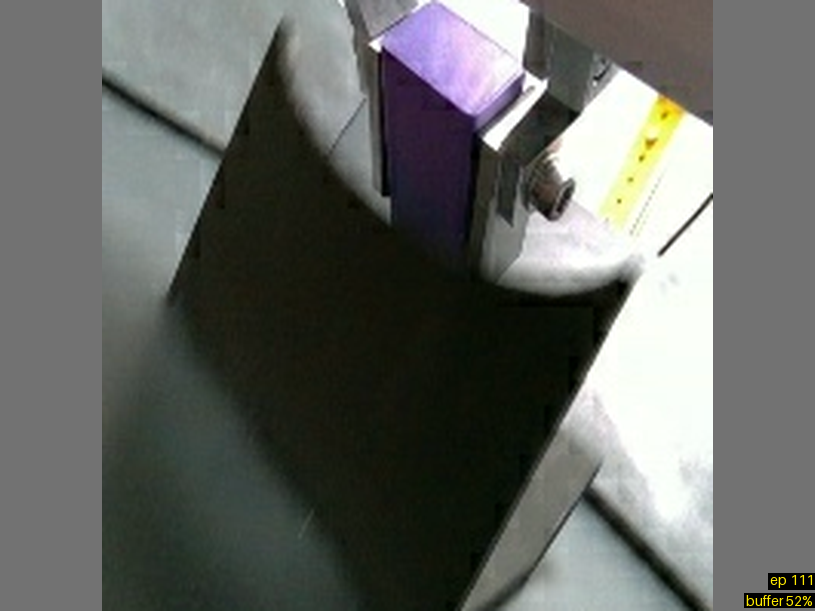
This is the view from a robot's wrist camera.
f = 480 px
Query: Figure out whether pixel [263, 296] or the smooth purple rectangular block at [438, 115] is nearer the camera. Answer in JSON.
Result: {"value": "smooth purple rectangular block at [438, 115]"}
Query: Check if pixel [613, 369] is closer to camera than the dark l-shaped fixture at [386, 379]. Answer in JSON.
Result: {"value": false}
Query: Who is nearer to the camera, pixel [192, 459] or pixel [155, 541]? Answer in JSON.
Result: {"value": "pixel [155, 541]"}
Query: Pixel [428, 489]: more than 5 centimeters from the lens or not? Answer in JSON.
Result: {"value": true}
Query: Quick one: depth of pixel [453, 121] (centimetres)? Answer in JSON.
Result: {"value_cm": 11.4}
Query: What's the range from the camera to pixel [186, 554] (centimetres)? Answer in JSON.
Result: {"value_cm": 8.6}
